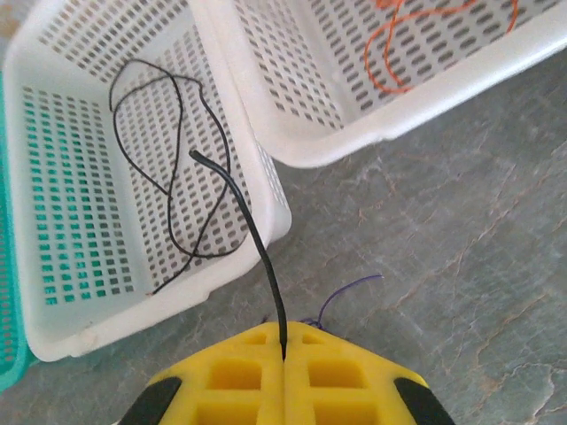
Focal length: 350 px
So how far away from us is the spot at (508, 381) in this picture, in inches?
8.4 in

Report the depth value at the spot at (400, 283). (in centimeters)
25.0 cm

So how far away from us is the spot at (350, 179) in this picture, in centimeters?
27.8 cm

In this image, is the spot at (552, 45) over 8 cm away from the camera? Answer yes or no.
yes

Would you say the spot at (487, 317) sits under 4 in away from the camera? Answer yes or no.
no

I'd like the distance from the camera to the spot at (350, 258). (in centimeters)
27.0 cm

